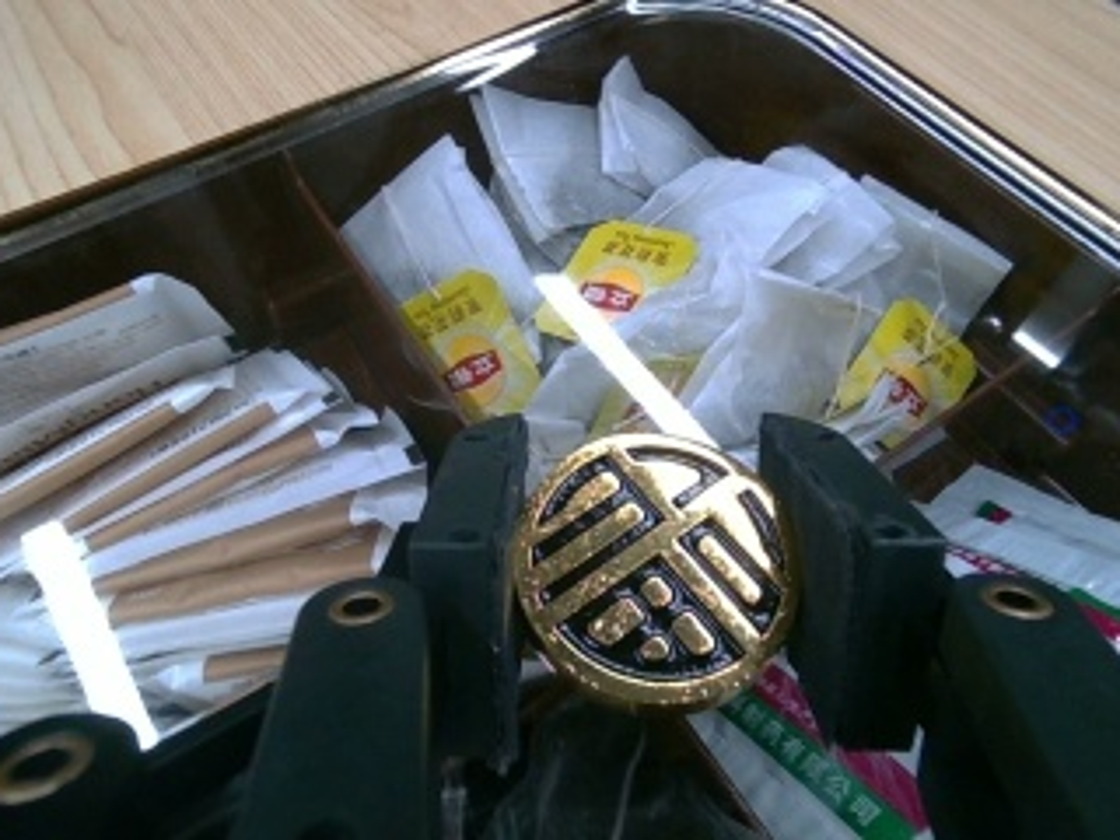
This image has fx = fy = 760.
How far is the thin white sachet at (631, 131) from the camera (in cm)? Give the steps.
Physical size ~ 2.7 cm
Opposite edges: (598, 98), (673, 172)
Size in pixels = sqrt((673 - 598)**2 + (172 - 98)**2) = 105 px
Distance from the camera = focal length * physical size / size in pixels = 760 * 2.7 / 105 = 19.5 cm
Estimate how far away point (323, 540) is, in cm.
13.2
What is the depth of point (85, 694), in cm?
10.1
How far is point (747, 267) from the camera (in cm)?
15.1
